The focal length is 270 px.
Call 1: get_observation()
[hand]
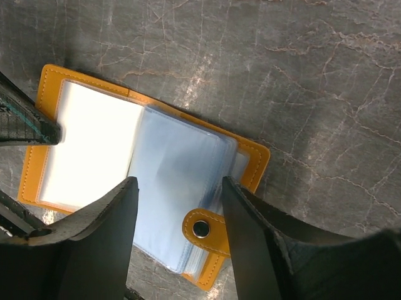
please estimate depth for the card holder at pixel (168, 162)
16.7 cm.
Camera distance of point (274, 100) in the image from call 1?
15.8 cm.
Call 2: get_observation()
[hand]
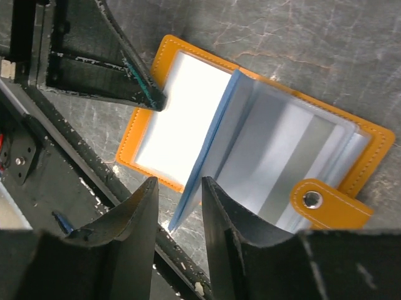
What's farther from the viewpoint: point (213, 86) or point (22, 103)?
Point (22, 103).
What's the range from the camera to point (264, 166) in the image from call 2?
17.8 cm.
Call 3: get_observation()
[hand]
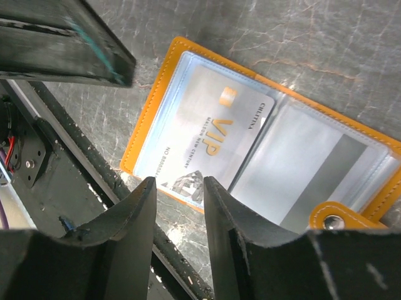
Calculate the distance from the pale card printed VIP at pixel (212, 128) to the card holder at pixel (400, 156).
10.0 cm.
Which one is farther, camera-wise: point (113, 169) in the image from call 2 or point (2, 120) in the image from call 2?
Point (2, 120) in the image from call 2.
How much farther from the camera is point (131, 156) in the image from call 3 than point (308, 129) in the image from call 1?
3.6 cm.
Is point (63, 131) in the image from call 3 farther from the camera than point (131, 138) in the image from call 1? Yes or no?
Yes.
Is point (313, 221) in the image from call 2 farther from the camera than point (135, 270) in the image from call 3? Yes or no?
Yes.
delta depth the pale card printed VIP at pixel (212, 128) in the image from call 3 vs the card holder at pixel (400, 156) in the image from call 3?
3.5 cm.
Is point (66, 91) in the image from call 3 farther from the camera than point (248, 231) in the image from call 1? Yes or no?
Yes.
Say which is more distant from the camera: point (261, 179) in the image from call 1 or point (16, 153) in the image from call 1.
Point (16, 153) in the image from call 1.
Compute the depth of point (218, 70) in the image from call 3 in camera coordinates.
16.8 cm.
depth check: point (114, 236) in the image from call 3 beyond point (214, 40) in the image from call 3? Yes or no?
No.
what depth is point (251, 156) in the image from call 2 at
18.0 cm.
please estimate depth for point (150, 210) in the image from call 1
17.5 cm.
